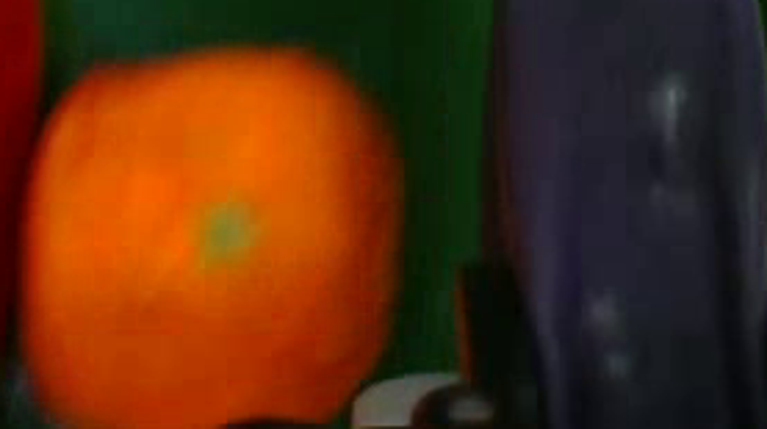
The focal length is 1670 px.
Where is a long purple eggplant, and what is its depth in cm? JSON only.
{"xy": [627, 89], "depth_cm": 17.3}
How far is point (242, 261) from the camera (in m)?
0.227
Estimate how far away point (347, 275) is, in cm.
23.2
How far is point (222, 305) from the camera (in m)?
0.227
